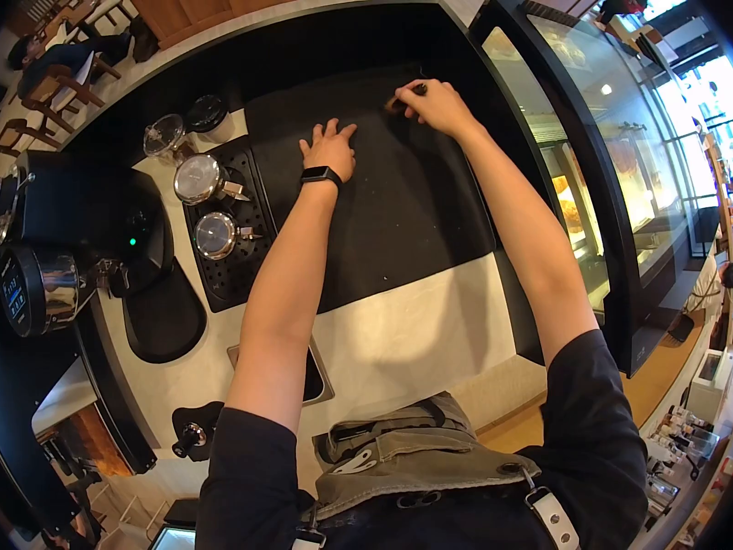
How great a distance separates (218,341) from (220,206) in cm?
26.5

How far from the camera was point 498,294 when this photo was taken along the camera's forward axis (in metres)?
0.546

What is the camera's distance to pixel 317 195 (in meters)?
0.364

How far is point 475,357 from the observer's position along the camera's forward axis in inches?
21.39

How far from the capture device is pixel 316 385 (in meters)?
0.504

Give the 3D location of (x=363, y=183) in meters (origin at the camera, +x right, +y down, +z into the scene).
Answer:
(-0.004, -0.173, 0.511)

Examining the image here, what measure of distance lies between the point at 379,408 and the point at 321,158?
1.559 ft

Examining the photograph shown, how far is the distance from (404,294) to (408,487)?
1.226 ft

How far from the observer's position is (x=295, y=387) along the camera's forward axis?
0.871 ft

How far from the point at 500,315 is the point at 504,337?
0.169 feet

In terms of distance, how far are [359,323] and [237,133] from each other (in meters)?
0.453

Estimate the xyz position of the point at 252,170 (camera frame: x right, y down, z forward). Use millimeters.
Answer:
(-216, -201, 483)

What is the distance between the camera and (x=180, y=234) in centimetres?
47.0

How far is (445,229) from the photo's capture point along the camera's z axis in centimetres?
52.6

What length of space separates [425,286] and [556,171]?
0.410m

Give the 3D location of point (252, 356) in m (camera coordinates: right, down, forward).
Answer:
(-0.112, 0.081, 0.256)

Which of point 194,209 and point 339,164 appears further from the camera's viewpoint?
point 194,209

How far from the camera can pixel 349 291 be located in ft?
1.682

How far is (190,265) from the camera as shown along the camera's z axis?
1.554 ft
